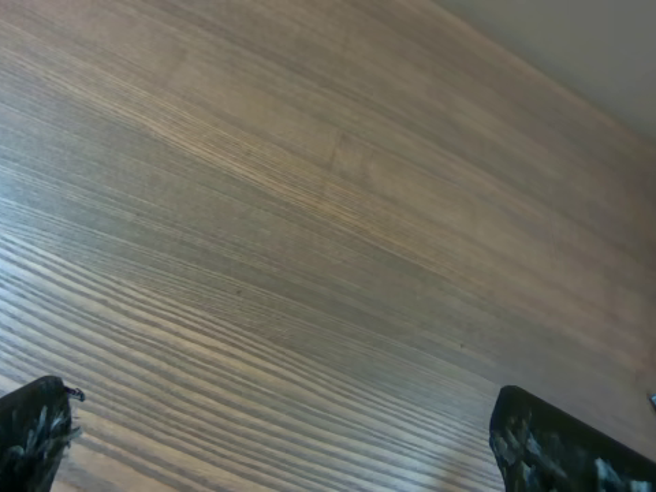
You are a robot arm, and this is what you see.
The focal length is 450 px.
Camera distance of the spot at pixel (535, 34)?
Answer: 0.628 meters
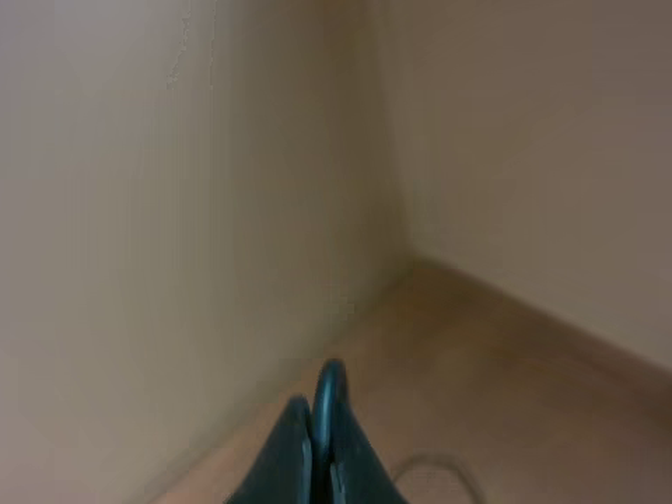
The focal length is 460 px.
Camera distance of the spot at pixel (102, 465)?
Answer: 0.539 meters
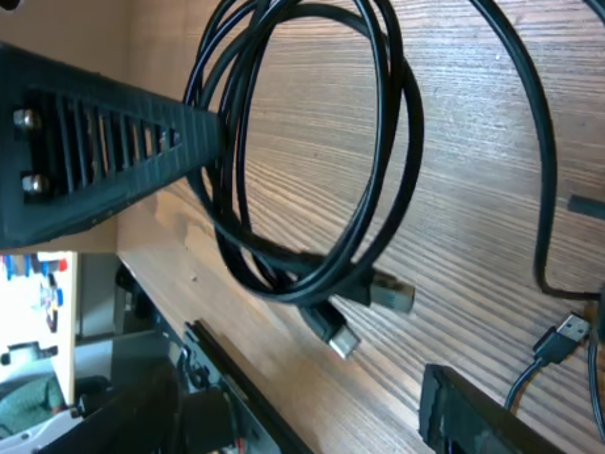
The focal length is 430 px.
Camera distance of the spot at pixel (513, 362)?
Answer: 0.236 meters
